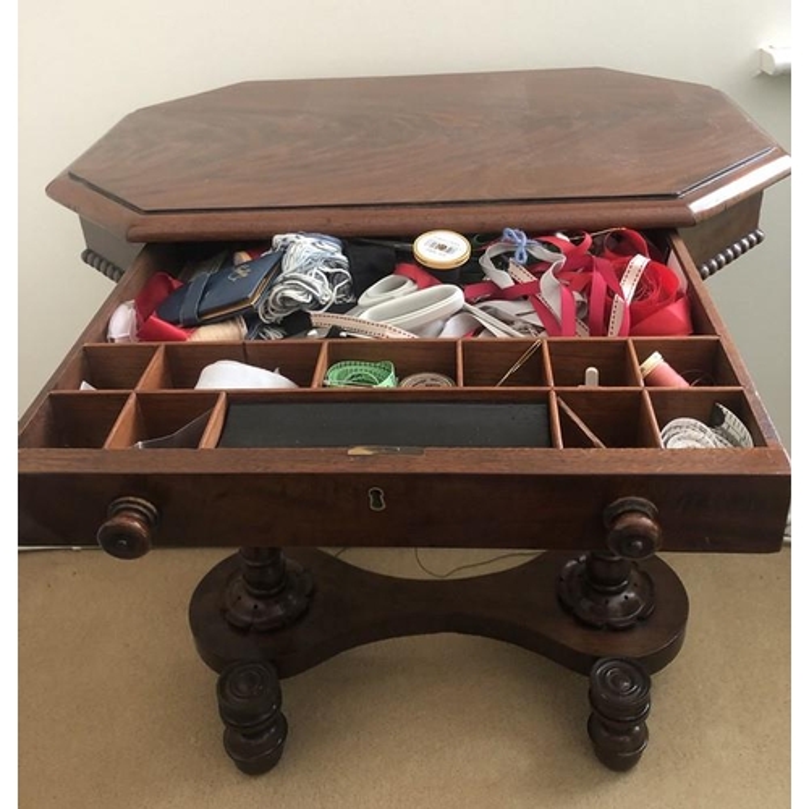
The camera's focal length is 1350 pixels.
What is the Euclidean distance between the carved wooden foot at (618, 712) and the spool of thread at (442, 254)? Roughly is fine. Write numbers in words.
Forty-five centimetres
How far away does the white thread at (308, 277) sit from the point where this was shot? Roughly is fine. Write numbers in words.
One hundred eight centimetres
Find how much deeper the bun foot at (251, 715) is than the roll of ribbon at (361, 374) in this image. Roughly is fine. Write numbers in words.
Twenty-one centimetres
